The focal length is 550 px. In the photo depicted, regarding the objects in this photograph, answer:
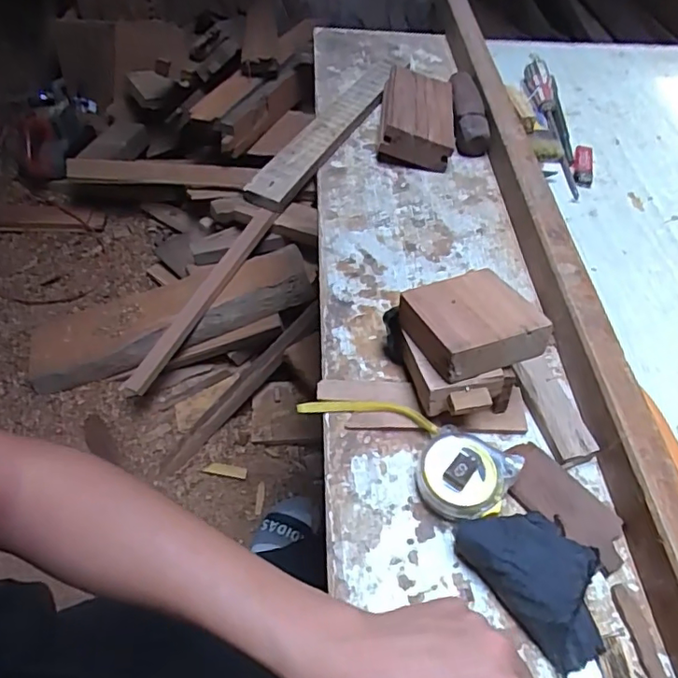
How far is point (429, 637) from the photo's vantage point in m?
0.323

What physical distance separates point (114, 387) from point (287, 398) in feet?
1.360

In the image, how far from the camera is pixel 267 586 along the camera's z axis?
33.2cm

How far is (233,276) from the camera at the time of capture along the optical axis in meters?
1.335

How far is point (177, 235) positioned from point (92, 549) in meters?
1.363

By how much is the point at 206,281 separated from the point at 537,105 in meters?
0.870

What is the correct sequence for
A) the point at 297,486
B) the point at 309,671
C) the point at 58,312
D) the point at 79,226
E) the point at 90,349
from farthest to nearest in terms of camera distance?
the point at 79,226 > the point at 58,312 > the point at 90,349 > the point at 297,486 > the point at 309,671

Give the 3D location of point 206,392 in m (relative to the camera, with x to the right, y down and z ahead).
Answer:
(-0.316, 0.128, 1.321)

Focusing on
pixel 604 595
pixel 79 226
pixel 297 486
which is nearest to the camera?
pixel 604 595

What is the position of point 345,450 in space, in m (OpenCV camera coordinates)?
(0.005, 0.093, 0.461)

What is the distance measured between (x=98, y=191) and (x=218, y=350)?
689mm

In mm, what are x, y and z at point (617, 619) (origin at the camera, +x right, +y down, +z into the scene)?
(199, 200, 394)

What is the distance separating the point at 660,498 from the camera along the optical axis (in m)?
0.400

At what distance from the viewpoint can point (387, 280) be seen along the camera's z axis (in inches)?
23.01

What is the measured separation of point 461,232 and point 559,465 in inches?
11.58

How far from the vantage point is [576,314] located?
1.681 feet

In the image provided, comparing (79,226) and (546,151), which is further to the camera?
(79,226)

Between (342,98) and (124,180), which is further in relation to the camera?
(124,180)

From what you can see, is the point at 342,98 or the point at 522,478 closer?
the point at 522,478

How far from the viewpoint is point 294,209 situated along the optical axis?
1430 millimetres

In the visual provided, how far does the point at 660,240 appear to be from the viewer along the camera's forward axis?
2.148 ft

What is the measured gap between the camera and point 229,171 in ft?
5.108

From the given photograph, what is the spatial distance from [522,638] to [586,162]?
596 millimetres
